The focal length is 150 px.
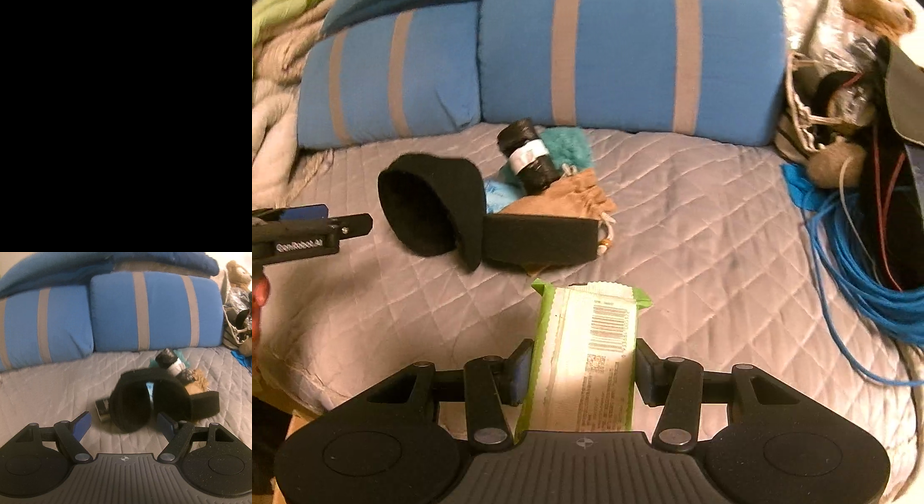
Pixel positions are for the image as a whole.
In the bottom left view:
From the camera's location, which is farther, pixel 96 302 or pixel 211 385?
pixel 96 302

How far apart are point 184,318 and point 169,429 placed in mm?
506

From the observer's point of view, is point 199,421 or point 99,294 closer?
point 199,421

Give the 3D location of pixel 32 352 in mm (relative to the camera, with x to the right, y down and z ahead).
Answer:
(-358, -99, 462)

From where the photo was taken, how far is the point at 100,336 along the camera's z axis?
1.681 ft

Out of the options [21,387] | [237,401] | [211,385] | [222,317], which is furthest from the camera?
[222,317]

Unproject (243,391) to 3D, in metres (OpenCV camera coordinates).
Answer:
(0.347, 0.038, 0.319)

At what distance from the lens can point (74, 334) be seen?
473mm

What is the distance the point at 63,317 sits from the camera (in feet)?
1.478

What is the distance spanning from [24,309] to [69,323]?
0.204 m

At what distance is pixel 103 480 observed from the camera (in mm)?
44

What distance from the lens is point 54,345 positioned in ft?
1.547

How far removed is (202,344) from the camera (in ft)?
1.749

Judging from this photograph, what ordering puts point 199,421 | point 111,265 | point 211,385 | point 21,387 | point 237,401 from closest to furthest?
point 199,421 → point 237,401 → point 211,385 → point 21,387 → point 111,265

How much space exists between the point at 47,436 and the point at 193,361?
47.6 centimetres

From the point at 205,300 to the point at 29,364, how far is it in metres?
0.769

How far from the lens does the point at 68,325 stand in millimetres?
461

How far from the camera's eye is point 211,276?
50.7 centimetres

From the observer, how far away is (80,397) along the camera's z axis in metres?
0.349

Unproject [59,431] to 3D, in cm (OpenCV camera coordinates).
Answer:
(-4.1, 3.3, 7.8)

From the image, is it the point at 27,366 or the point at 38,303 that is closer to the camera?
the point at 38,303

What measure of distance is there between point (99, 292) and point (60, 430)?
1.660ft

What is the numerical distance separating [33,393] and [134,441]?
0.334 m
